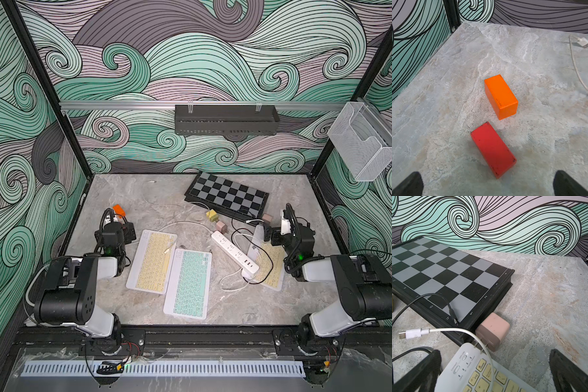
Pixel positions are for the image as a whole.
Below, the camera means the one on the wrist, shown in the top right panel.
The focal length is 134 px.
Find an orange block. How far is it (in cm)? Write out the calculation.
Location: (501, 96)
Endpoints: (491, 77), (511, 115)
Span in pixels = sqrt((511 - 491)^2 + (115 - 77)^2) = 43 px
True span ≈ 6.5 cm
Depth = focal length * true span / span in pixels = 134 * 6.5 / 43 = 20.3 cm
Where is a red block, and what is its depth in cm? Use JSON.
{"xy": [492, 149], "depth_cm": 16.5}
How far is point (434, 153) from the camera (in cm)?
18.4
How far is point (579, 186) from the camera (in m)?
0.075
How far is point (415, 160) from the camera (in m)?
0.180
